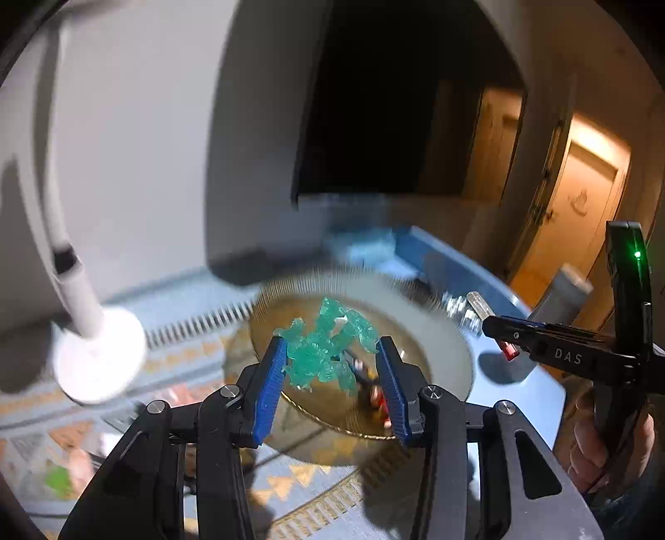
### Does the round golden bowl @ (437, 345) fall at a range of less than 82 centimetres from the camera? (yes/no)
yes

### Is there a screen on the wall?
Yes, a dark one

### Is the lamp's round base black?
No, the lamp's round base is white.

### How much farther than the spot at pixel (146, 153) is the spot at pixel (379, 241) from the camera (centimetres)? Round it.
28 centimetres

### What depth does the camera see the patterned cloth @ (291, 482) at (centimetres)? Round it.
18 centimetres

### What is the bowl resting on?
A table with a patterned cloth

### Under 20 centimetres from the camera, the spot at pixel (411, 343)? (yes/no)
no

